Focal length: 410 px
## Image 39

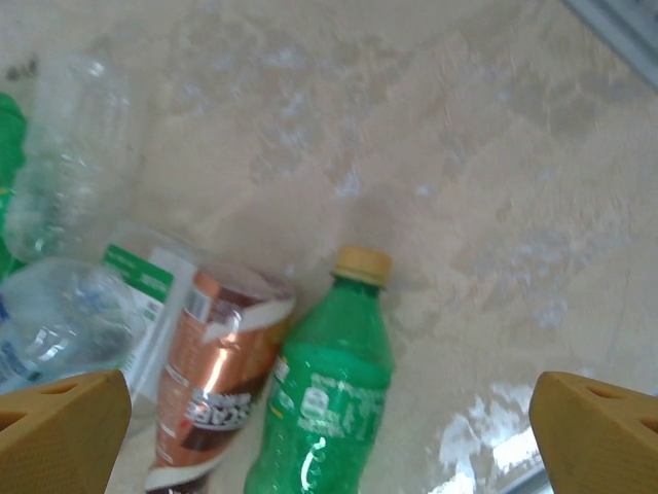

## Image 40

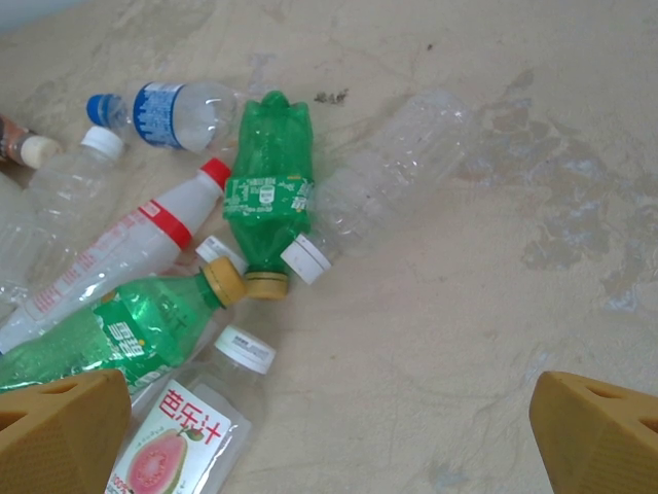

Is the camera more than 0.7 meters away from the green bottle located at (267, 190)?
no
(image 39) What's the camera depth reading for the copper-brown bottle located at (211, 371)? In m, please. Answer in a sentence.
The picture puts the copper-brown bottle located at (211, 371) at a depth of 0.200 meters.
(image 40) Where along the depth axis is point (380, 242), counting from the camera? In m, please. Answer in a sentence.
The distance between the lens and point (380, 242) is 0.311 meters.
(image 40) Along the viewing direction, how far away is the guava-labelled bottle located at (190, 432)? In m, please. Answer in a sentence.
The guava-labelled bottle located at (190, 432) has a depth from the camera of 0.245 meters.
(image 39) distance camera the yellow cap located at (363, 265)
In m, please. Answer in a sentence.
The camera depth at the yellow cap located at (363, 265) is 0.209 meters.
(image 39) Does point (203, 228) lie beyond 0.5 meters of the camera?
no
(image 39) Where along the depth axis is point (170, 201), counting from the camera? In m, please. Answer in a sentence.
The distance from the camera to point (170, 201) comes out to 0.281 meters.
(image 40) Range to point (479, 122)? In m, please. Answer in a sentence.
The distance between the lens and point (479, 122) is 0.330 meters.
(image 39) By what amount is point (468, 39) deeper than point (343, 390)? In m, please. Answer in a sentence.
Relative to point (343, 390), point (468, 39) is further back by 0.068 meters.
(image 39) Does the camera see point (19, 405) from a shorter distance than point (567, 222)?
yes
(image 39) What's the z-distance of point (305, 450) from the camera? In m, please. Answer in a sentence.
The camera is separated from point (305, 450) by 0.187 meters.
